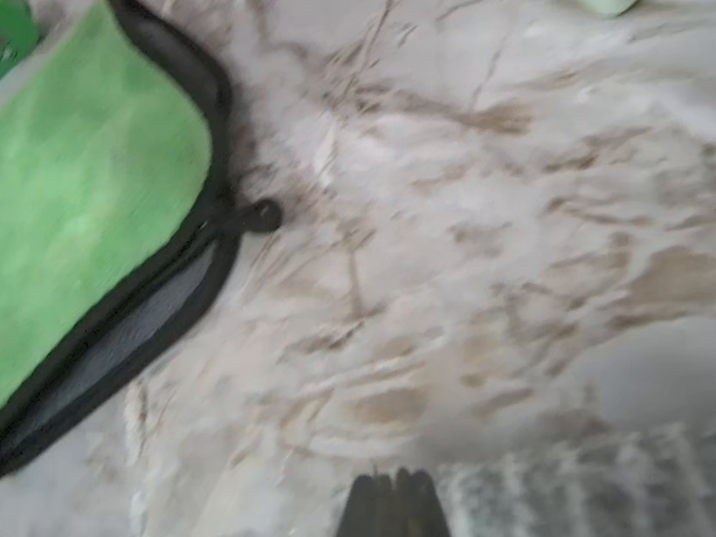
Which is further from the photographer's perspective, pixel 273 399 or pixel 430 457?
pixel 273 399

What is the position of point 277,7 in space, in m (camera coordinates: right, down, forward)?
(-0.041, -0.126, 0.288)

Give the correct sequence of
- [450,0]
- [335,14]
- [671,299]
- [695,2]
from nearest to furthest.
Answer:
1. [671,299]
2. [695,2]
3. [450,0]
4. [335,14]

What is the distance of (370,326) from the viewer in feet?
0.655

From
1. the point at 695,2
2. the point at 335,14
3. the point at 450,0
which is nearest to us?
the point at 695,2

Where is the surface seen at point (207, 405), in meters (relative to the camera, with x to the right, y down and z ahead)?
(-0.052, 0.042, 0.220)

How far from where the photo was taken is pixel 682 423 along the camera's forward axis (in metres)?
0.149

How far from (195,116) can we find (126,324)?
0.084 m

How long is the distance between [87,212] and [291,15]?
12.7cm

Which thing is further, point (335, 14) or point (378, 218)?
point (335, 14)

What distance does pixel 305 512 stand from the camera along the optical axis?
189mm

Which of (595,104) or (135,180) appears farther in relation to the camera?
(135,180)

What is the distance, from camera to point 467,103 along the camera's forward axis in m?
0.212

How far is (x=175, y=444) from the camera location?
0.220m

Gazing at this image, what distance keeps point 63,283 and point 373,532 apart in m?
0.207

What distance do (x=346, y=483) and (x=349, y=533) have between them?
104 mm

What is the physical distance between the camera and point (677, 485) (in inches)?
5.24

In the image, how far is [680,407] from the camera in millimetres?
150

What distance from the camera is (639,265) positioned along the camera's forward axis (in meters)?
0.165

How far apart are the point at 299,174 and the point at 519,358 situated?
0.374 ft

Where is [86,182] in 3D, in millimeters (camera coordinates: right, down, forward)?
(-121, -38, 269)

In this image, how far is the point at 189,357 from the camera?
23.2 cm

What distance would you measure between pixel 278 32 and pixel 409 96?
3.64 inches
